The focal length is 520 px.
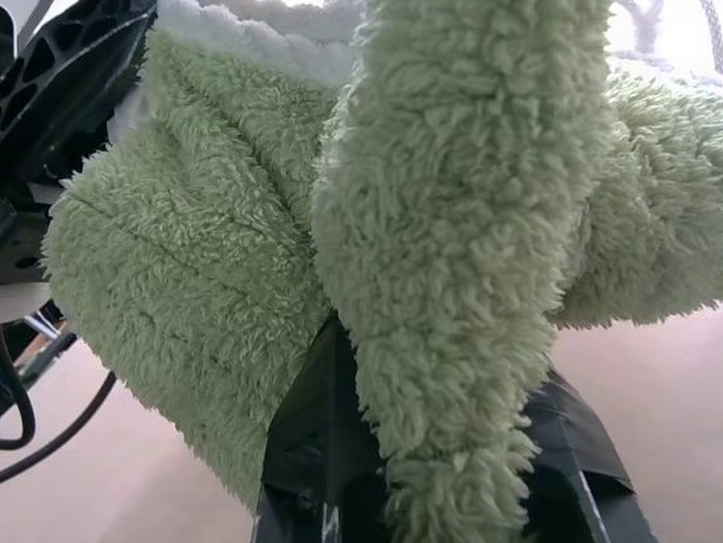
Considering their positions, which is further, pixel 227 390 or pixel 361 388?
pixel 227 390

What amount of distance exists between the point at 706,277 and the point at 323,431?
0.060m

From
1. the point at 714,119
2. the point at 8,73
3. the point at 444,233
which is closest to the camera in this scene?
the point at 444,233

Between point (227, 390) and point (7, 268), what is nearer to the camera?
point (227, 390)

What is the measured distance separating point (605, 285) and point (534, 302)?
0.028 meters

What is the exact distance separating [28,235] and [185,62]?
0.063 m

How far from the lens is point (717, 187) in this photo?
0.074m

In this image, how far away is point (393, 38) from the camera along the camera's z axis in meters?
0.055

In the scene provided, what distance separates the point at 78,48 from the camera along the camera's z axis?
10.4 cm

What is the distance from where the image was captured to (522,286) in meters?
0.056

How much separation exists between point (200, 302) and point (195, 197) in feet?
0.061

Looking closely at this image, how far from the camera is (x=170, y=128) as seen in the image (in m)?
0.094

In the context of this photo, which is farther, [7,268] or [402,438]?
[7,268]

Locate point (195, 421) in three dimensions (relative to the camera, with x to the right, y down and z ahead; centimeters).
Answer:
(-2.9, 2.6, 9.0)

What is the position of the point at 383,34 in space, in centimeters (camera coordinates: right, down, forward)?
(0.2, -2.6, 5.6)

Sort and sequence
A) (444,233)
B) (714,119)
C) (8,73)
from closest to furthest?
1. (444,233)
2. (714,119)
3. (8,73)

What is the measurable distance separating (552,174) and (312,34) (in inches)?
2.28

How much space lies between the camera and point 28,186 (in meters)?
0.119

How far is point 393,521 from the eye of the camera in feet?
0.187

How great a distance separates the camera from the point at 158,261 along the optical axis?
0.086m

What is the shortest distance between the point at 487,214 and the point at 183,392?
0.202 ft

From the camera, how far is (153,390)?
9.0 cm

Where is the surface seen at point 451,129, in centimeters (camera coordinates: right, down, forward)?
(0.9, -1.5, 5.3)
